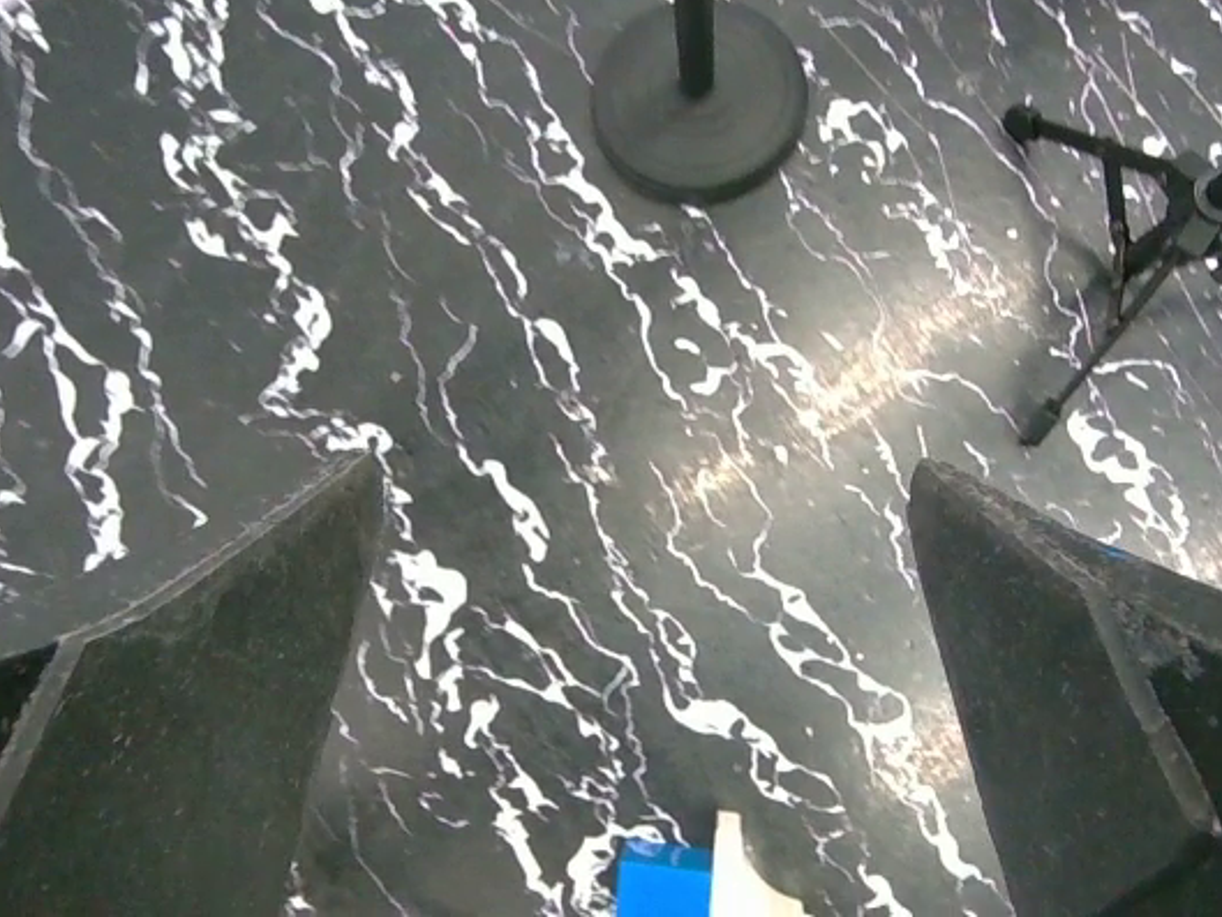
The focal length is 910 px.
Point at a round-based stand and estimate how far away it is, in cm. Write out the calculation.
Location: (689, 153)
Endpoints: (592, 103), (807, 103)
Size in the image = 807 - 592 = 215 px
True size ≈ 10.9 cm
Distance = focal length * true size / size in the image = 910 * 10.9 / 215 = 46.1 cm
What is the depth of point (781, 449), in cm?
42.5
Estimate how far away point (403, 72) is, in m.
0.484
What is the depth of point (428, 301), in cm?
45.4
